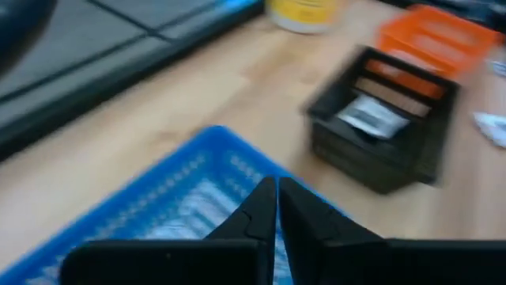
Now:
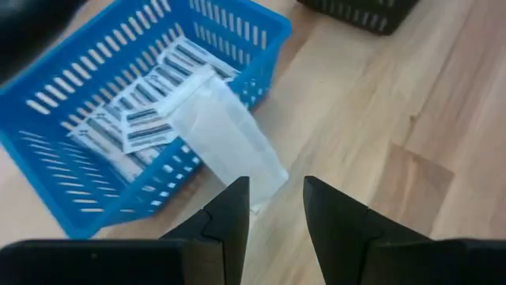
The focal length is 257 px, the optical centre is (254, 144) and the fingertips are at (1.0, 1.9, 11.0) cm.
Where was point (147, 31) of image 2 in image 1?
[180, 182]
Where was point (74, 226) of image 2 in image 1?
out of view
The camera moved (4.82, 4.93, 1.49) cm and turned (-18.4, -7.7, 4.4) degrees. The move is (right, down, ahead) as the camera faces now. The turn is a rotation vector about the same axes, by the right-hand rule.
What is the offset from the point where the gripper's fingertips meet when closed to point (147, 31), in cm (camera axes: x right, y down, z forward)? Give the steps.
In image 1: (180, 182)
Lens distortion: small
With the camera's turn undone = (180, 182) rotated by (18.4, 7.7, -4.4) degrees = (216, 103)
Disparity in y = 103 − 31 = 72 px
Pixels from centre = 103 − 144 = -41 px
Depth = (focal length × move down − pixels from centre × move ahead) ÷ disparity = (257 × 4.93 − (-41) × 1.49) ÷ 72 = (1267.01 − (-61.09)) ÷ 72 = 1328.1 ÷ 72 = 18.4 cm
Right of the camera ≈ -7.8 cm
Down from the camera ≈ -8.3 cm
Offset = (right, down, depth) − fingertips = (-7.8, -8.3, 18.4) − (1.0, 1.9, 11.0) = (-8.8, -10.2, 7.4) cm
Would the fingertips close on that exact spot? no
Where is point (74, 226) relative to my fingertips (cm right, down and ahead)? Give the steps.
In image 1: out of view, so can't triangulate
Depth ≈ 11.3 cm
Right of the camera = (x − centre x) × depth ÷ focal length = (74 − 254) × 11.3 ÷ 257 = -7.9 cm
Down from the camera = (y − centre y) × depth ÷ focal length = (226 − 144) × 11.3 ÷ 257 = 3.6 cm
Offset = (right, down, depth) − fingertips = (-7.9, 3.6, 11.3) − (1.0, 1.9, 11.0) = (-8.9, 1.7, 0.3) cm
Would the fingertips close on that exact spot? no
